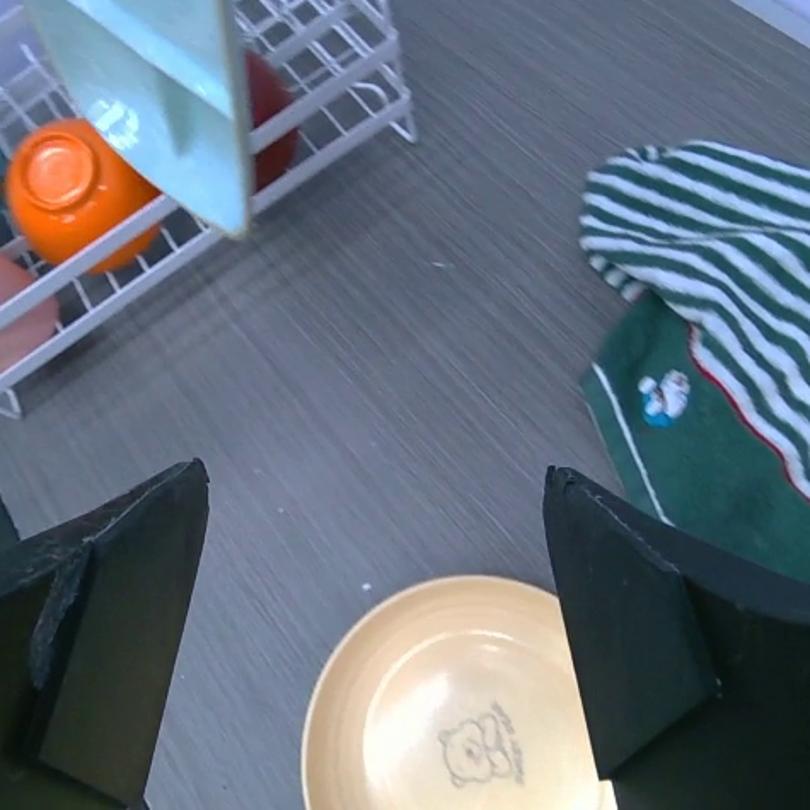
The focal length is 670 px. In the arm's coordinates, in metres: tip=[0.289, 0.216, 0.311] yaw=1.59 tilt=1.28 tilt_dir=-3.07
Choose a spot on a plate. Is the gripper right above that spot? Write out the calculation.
Plate: pixel (459, 708)
Where the gripper would land: (467, 607)
Offset right in the picture ≈ -0.007 m
Offset up in the picture ≈ -0.056 m
Picture right, in the arm's axes = (cos(yaw), sin(yaw)) = (cos(1.59), sin(1.59)) = (-0.019, 1.000)
Picture up, in the arm's axes = (-sin(yaw), cos(yaw)) = (-1.000, -0.019)
Move = offset right × picture right + offset up × picture up = -0.007 × (-0.019, 1.000) + (-0.056) × (-1.000, -0.019) = (0.056, -0.006) m
Goal = tip + move = (0.289, 0.216) + (0.056, -0.006) = (0.345, 0.210) m
Length of the move = √(0.056² + (-0.006)²) = 0.056 m
Lined up (within 0.02 m)? 0.056 ≥ 0.02, so no
